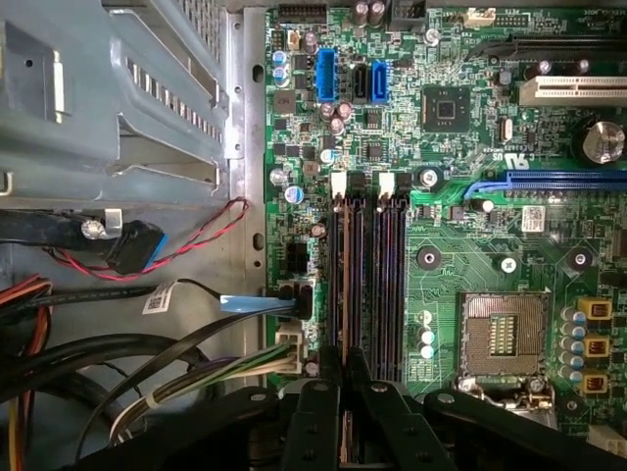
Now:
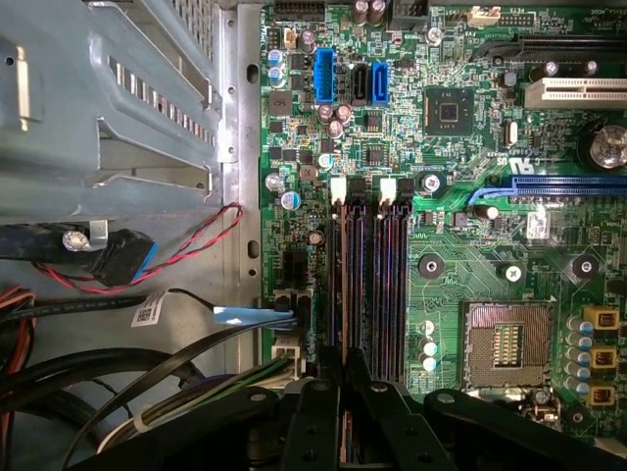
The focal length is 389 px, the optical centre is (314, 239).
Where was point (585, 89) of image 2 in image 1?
[577, 87]
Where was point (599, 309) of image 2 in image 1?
[592, 300]
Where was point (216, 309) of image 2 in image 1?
[222, 298]
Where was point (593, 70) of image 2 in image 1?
[585, 68]
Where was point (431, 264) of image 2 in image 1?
[429, 256]
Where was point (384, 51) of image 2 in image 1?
[383, 51]
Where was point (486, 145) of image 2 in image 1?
[482, 141]
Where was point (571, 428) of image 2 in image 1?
[565, 415]
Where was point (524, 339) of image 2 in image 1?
[519, 328]
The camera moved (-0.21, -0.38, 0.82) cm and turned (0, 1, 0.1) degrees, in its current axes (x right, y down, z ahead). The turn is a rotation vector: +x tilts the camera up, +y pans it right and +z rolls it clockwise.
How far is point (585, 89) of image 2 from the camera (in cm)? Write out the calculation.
Match in image 1: (577, 87)
Lens distortion: small
Without the rotation = (577, 87) rotated by (0, -1, -0.1) degrees = (567, 88)
Parallax in x = 567 - 585 = -18 px
Pixels from centre = 567 - 314 = 253 px
Depth = (focal length * move right - pixels from centre * move ahead) / parallax = (389 * (-0.21) - 253 * 0.82) / (-18) = (-81.69 - 207.46) / (-18) = -289.15 / (-18) = 16.1 cm
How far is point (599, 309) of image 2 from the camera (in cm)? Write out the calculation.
Match in image 1: (592, 300)
Lens distortion: small
Without the rotation = (592, 300) rotated by (0, -1, -0.1) degrees = (582, 299)
Parallax in x = 582 - 599 = -17 px
Pixels from centre = 582 - 314 = 268 px
Depth = (focal length * move right - pixels from centre * move ahead) / parallax = (389 * (-0.21) - 268 * 0.82) / (-17) = (-81.69 - 219.76) / (-17) = -301.45 / (-17) = 17.7 cm
